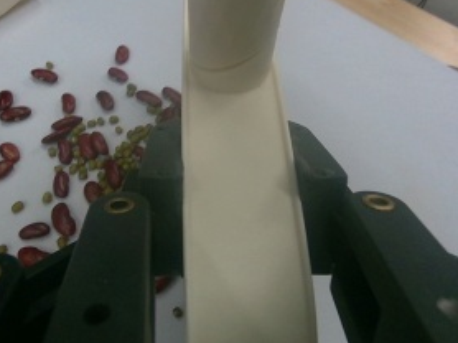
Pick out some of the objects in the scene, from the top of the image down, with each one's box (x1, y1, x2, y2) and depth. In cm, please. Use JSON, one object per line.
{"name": "red kidney bean", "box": [107, 68, 129, 82], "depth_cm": 21.9}
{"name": "red kidney bean", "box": [31, 68, 58, 84], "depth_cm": 21.1}
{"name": "red kidney bean", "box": [96, 91, 115, 110], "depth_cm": 20.8}
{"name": "red kidney bean", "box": [0, 106, 31, 122], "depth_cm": 19.4}
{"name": "red kidney bean", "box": [53, 170, 69, 198], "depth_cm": 17.7}
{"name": "red kidney bean", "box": [84, 181, 104, 203], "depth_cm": 17.7}
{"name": "red kidney bean", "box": [51, 203, 76, 236], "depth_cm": 16.6}
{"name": "red kidney bean", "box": [18, 223, 51, 239], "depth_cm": 16.2}

